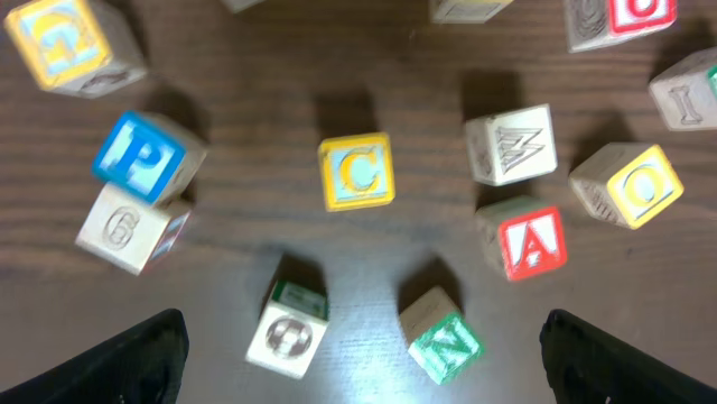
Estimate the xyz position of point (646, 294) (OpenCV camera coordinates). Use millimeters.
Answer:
(169, 54, 213)

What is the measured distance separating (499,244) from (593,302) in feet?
0.297

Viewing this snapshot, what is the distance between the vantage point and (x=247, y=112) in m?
0.180

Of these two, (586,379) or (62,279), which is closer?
(586,379)

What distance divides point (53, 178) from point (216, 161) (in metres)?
0.081

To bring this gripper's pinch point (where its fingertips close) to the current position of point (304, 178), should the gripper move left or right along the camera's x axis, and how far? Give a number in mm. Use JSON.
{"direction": "left", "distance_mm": 28}

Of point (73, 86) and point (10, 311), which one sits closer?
point (73, 86)

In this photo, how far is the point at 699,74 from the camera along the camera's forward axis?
16.5cm

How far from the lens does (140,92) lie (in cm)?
17.5

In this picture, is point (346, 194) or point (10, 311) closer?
point (346, 194)

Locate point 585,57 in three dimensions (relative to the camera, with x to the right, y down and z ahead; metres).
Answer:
(0.116, -0.075, 0.187)

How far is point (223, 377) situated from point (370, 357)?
8.3 centimetres

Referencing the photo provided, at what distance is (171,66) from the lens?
174mm

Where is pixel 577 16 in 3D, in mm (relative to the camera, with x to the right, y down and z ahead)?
(104, -89, 173)

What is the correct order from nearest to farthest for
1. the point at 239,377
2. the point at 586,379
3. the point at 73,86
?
1. the point at 586,379
2. the point at 73,86
3. the point at 239,377

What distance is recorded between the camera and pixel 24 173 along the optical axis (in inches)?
6.99

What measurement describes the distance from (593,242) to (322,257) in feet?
0.502

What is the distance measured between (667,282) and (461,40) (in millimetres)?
185

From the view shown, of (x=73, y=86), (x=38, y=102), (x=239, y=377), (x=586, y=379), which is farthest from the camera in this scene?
(x=239, y=377)

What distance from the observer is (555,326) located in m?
0.086

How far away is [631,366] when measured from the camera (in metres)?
0.063

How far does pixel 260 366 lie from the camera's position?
0.669 feet

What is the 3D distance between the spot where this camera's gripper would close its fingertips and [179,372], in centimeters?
4.9

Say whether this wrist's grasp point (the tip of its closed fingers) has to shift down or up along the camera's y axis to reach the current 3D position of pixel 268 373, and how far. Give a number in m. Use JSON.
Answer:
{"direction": "down", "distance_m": 0.063}

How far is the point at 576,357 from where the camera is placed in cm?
7.7

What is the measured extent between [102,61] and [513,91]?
18.7cm

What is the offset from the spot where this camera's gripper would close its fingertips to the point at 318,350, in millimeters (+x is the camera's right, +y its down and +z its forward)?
(-23, 50, 109)
